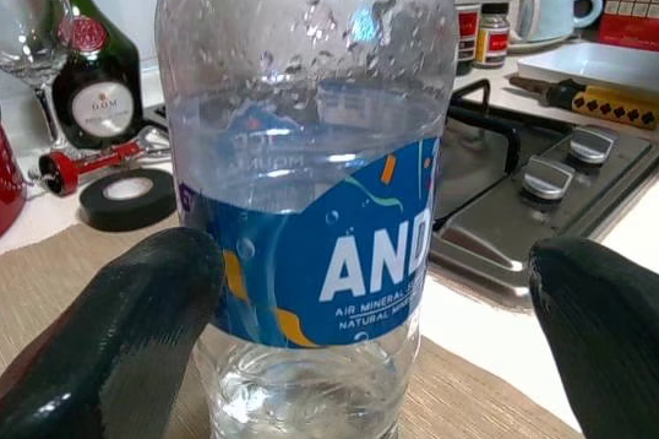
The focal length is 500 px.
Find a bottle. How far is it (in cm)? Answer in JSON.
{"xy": [308, 194], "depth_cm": 9.8}
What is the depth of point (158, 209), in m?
0.373
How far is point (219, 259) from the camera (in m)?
0.098
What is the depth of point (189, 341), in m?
0.087
